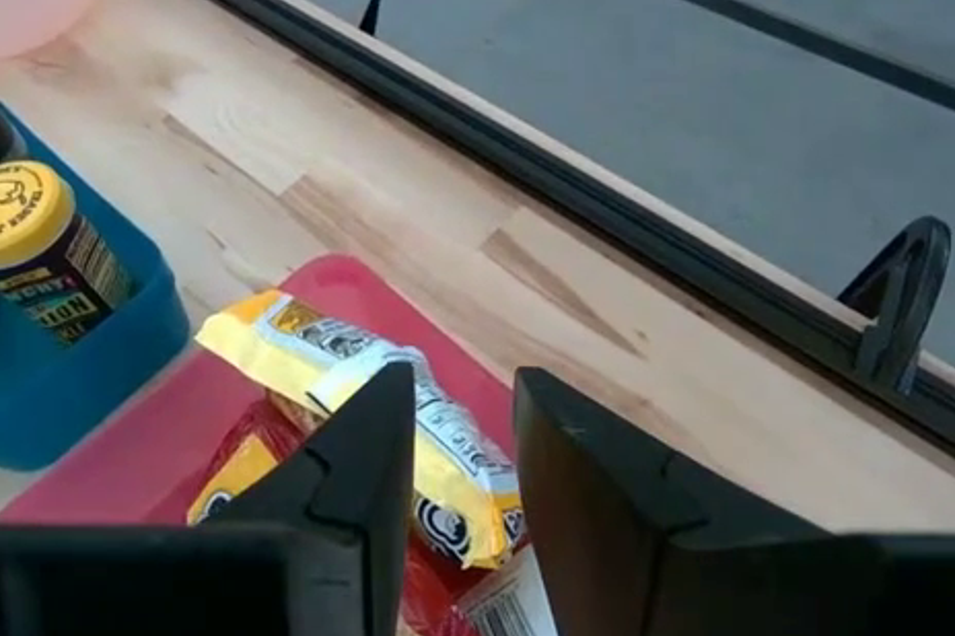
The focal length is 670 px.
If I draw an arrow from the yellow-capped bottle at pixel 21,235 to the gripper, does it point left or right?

right

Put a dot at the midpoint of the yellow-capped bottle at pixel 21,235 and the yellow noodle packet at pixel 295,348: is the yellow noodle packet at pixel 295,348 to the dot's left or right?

right

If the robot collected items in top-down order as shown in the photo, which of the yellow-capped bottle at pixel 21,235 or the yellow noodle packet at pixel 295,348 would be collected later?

the yellow noodle packet

